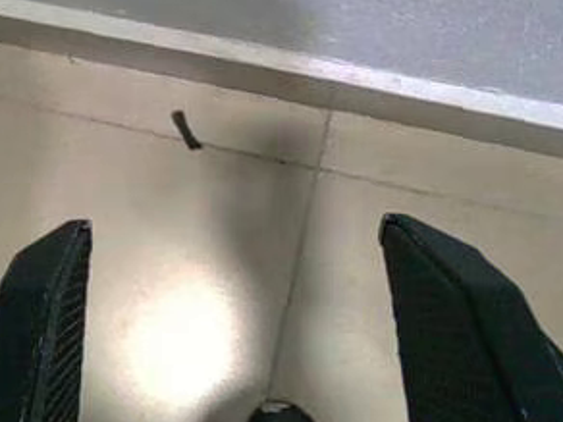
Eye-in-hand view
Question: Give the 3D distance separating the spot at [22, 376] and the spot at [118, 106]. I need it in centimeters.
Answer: Somewhere around 65.4 centimeters.

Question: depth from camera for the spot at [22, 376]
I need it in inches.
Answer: It's 3.0 inches away.

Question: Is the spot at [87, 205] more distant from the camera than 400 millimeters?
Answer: Yep.

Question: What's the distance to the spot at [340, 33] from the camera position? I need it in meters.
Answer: Around 0.541 meters.

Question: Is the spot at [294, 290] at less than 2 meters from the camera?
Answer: Yep.

